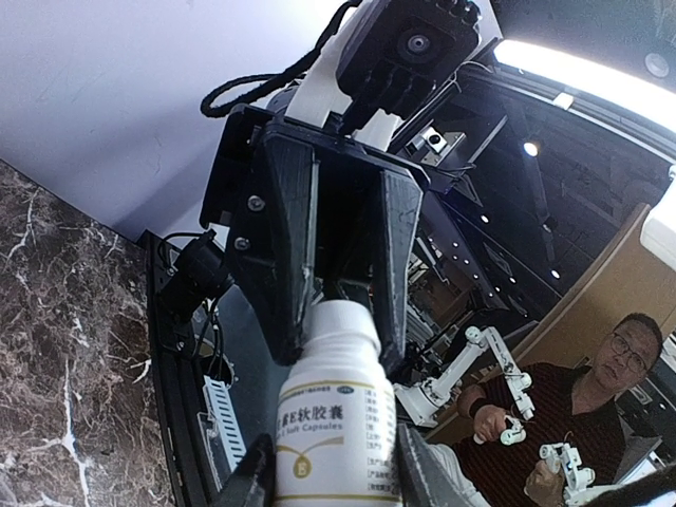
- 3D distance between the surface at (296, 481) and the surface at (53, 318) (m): 0.41
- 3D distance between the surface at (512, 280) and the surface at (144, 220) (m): 5.41
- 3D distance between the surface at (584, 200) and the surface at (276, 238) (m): 4.18
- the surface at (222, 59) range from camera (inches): 22
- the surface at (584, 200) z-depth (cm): 320
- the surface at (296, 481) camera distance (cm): 7
